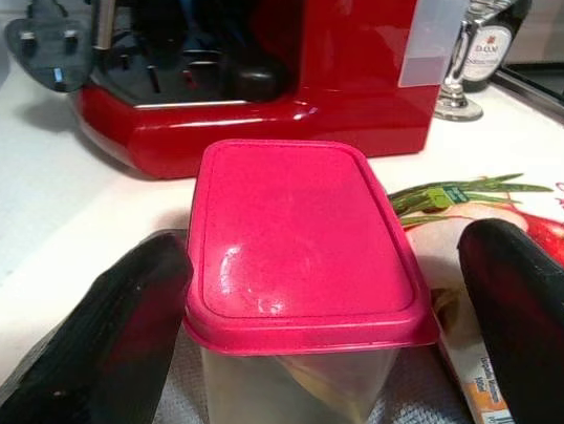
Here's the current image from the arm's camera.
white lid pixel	Not found.
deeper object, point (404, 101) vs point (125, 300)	Point (404, 101).
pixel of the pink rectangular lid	(299, 236)
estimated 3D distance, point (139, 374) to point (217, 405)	2.1 inches.
